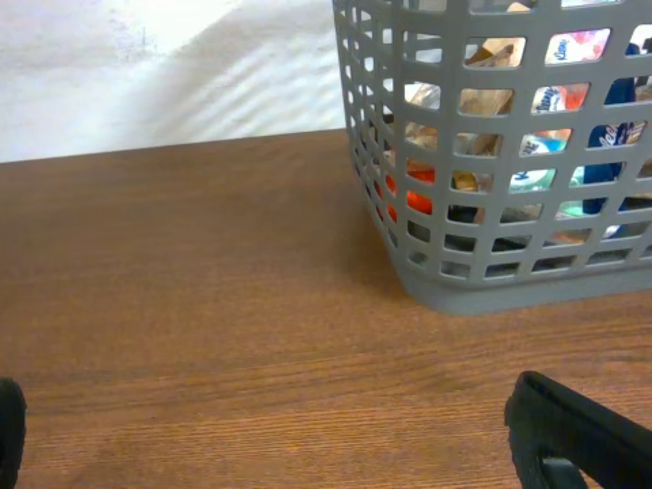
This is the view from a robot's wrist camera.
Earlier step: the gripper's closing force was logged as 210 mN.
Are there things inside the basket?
Yes, there are.
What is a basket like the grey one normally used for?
Holding and storing items.
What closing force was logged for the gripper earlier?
210 mN.
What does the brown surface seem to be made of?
It seems to be made of wood, or a wood-look material.
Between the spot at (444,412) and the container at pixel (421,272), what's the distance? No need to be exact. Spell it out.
ninety-four millimetres
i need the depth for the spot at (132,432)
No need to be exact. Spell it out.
two hundred fifty-nine millimetres
